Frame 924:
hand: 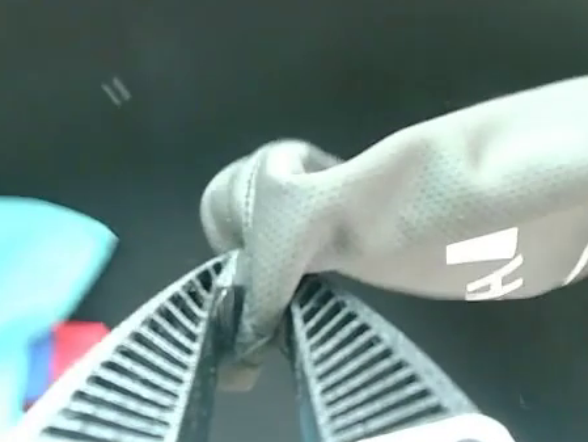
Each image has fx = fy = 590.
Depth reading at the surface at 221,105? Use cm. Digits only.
39.2
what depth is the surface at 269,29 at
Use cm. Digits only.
39.0
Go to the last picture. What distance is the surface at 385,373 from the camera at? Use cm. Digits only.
9.4
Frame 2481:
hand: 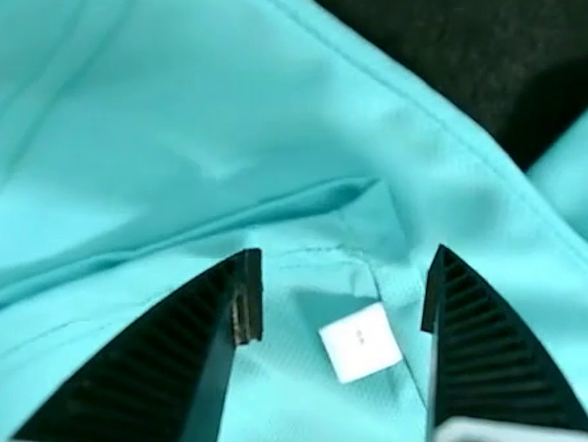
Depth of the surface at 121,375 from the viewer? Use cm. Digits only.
9.4
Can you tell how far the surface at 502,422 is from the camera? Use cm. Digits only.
8.2
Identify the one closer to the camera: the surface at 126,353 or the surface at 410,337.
surface at 126,353
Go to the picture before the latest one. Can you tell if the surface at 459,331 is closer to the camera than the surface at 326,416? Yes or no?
No.
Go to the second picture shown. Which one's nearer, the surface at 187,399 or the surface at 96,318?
surface at 187,399
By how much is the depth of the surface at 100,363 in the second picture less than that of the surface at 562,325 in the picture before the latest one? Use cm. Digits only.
22.7
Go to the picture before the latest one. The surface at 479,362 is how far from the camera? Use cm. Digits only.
33.0
